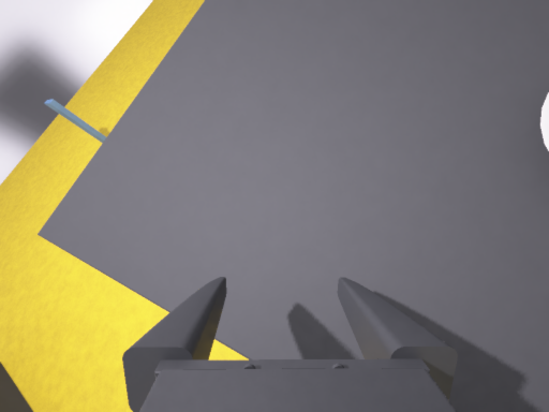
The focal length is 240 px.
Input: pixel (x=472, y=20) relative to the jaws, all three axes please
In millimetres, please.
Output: right: 221 mm, up: 241 mm and forward: 147 mm
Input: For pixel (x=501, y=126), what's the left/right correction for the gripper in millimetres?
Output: right: 193 mm
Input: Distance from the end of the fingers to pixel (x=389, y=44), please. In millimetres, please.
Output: 324 mm
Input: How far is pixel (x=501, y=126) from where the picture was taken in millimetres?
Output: 207 mm
